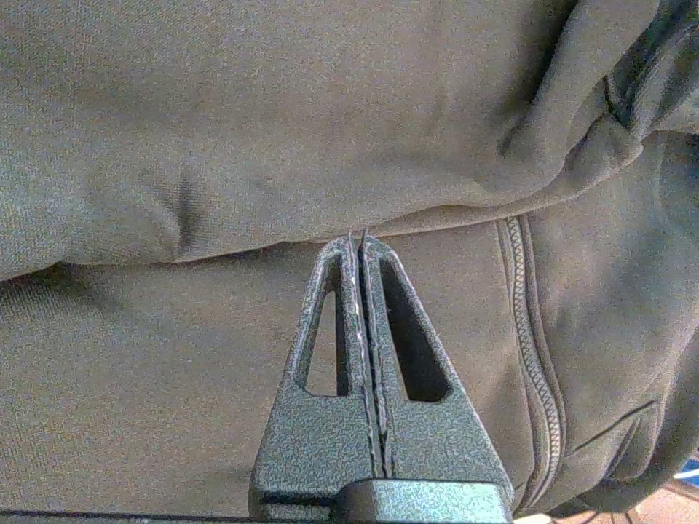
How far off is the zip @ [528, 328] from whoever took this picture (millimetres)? about 249 millimetres
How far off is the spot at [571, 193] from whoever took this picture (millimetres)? about 236 millimetres
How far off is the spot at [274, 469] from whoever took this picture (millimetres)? about 69 millimetres
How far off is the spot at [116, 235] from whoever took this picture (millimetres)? about 143 millimetres
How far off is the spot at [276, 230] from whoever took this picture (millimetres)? about 172 millimetres
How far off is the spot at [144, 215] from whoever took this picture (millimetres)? about 148 millimetres
